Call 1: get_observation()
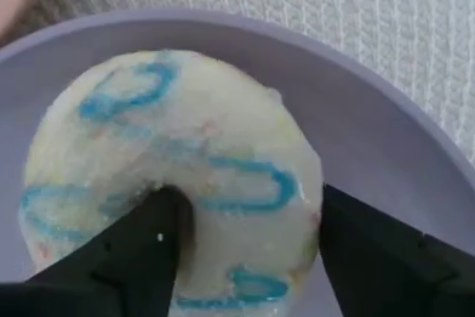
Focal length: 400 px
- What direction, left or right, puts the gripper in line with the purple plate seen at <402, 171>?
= right
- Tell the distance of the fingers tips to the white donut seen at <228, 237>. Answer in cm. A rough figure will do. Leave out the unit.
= 2
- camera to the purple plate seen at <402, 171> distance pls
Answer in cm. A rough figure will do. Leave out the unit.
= 11
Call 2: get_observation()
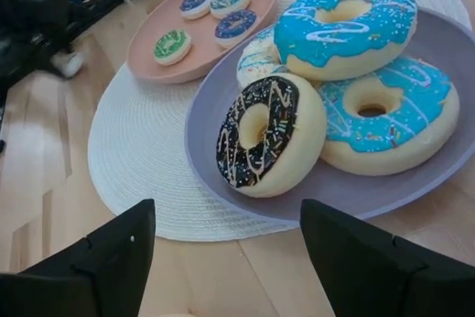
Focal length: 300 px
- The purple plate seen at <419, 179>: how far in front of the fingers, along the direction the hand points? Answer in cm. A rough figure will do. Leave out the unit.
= 4
